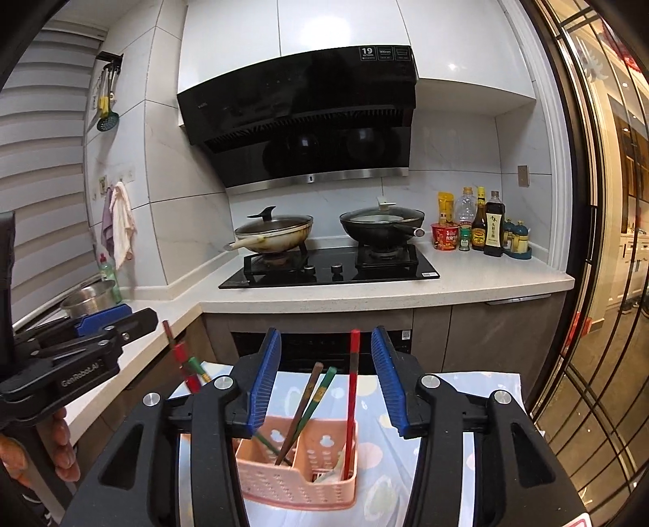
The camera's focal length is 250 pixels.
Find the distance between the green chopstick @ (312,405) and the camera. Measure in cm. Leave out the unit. 21.5
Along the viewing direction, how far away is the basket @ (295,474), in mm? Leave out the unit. 172
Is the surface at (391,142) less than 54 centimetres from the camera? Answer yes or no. no
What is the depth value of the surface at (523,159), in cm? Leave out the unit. 76.5
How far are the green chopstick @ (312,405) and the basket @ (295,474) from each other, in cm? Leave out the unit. 7.3
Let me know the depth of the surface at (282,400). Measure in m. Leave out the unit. 0.417
